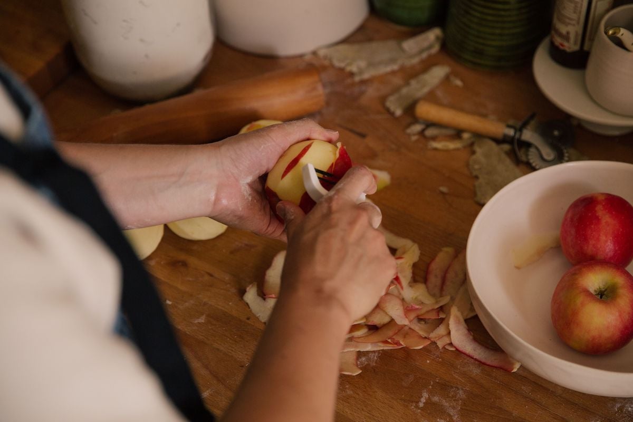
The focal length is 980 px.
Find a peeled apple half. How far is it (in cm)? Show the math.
Position in the image: (197, 228)
Opposite edges: (167, 226), (226, 229)
Apparent size = √((226 − 167)² + (229 − 226)²) = 59 px
True size ≈ 6.1 cm
Distance from the camera = focal length × true size ÷ apparent size = 980 × 6.1 ÷ 59 = 101.3 cm
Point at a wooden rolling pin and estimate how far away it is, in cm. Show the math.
Position in the image: (209, 111)
Opposite edges: (57, 139), (320, 88)
Apparent size = √((320 − 57)² + (139 − 88)²) = 268 px
True size ≈ 29.9 cm
Distance from the camera = focal length × true size ÷ apparent size = 980 × 29.9 ÷ 268 = 109.3 cm
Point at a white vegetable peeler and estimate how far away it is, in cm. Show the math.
Position in the image: (316, 183)
Opposite edges: (301, 174), (363, 201)
Apparent size = √((363 − 301)² + (201 − 174)²) = 68 px
True size ≈ 5.7 cm
Distance from the camera = focal length × true size ÷ apparent size = 980 × 5.7 ÷ 68 = 82.1 cm
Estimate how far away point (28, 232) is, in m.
0.583
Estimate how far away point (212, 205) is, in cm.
90.7
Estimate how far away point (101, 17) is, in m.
1.073
